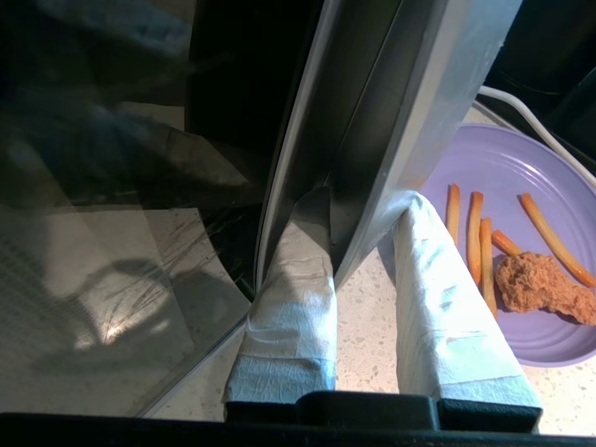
How far away from the viewer does the lilac plate at (550,167) sit?
[A] 34cm
[B] 53cm
A
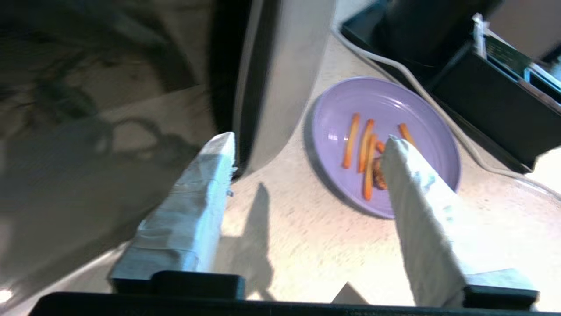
How far away from the viewer does the spot at (505,66) sit?
[A] 314cm
[B] 76cm
[C] 155cm
[D] 37cm
D
